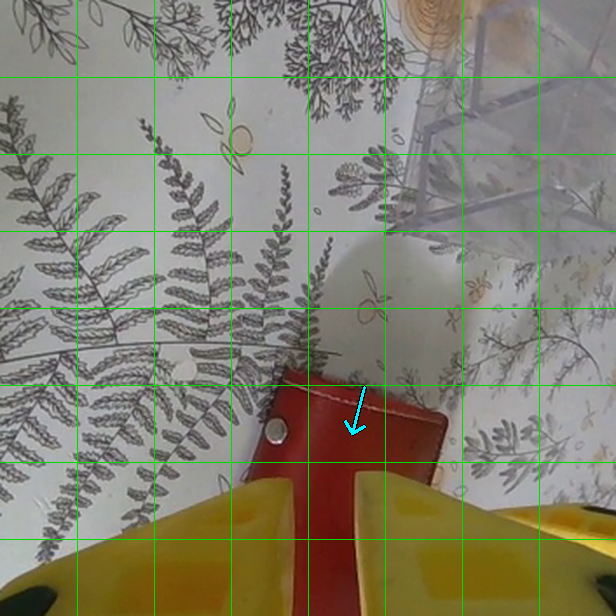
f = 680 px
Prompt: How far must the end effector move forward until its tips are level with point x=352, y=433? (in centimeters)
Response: 7.8 cm

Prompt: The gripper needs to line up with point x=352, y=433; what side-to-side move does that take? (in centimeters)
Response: right by 0.8 cm

